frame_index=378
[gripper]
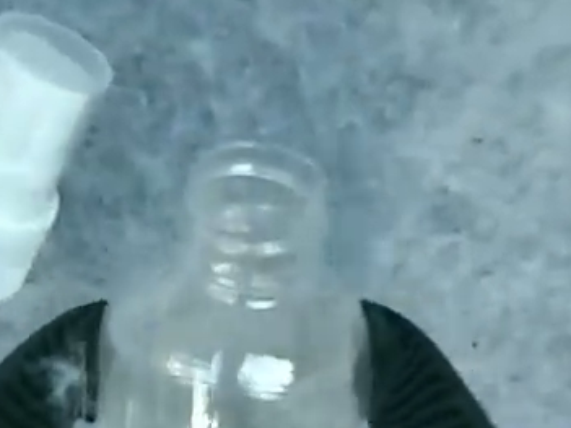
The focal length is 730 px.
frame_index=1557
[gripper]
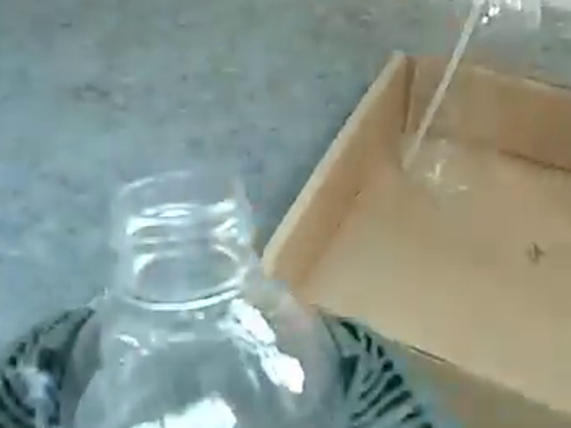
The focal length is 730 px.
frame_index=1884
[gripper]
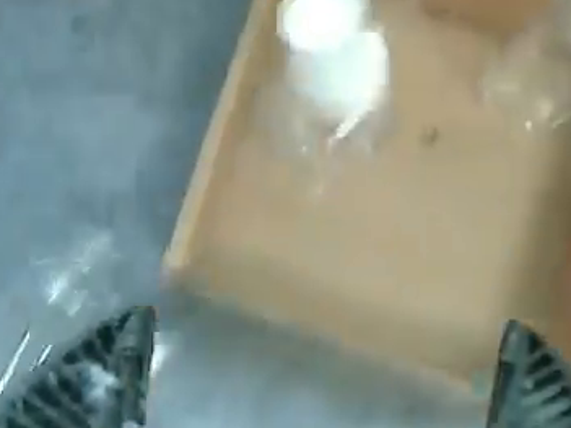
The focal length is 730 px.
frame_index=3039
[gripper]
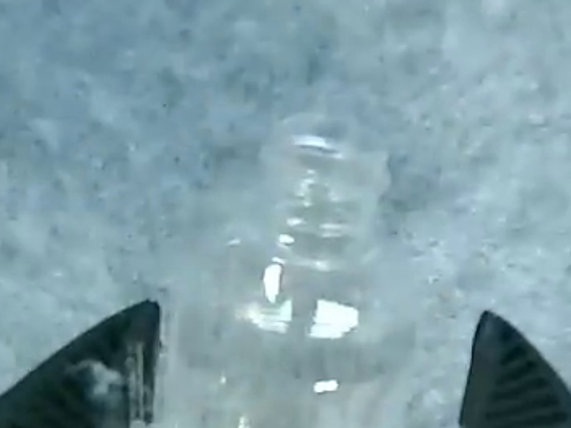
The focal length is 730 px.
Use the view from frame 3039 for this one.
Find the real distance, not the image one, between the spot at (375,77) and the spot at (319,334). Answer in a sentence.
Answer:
In the real scene, the spot at (375,77) and the spot at (319,334) are separated by 2 inches, point to point.
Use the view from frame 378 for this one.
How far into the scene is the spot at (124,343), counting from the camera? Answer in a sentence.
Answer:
The distance from the camera to the spot at (124,343) comes out to 4 inches.
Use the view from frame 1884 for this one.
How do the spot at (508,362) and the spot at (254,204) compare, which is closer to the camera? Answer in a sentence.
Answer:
From the camera's viewpoint, the closer of the spot at (508,362) and the spot at (254,204) is the spot at (508,362).
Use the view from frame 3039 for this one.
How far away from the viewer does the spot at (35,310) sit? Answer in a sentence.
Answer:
Along the camera's viewing axis, the spot at (35,310) is 6 inches out.
